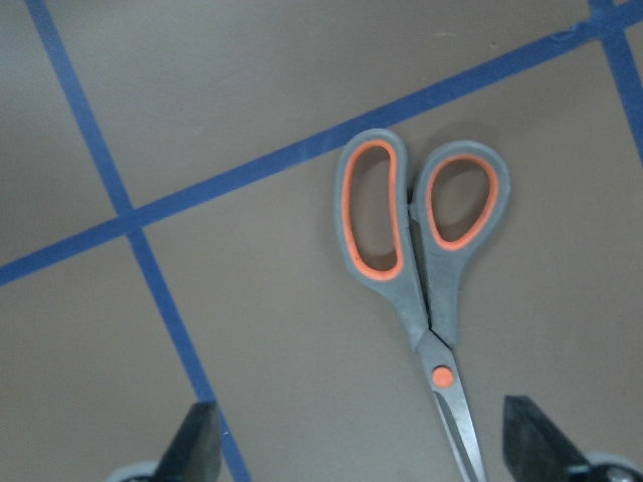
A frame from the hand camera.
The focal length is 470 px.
<question>Tell me the horizontal and vertical moves to align the end effector with the handle at pixel column 396, row 283.</question>
<answer>0.8 inches right; 1.3 inches up.</answer>
<question>How far is the handle at pixel column 396, row 283 in front of your fingers, counting only the gripper's forward direction?</question>
<answer>2.4 inches.</answer>
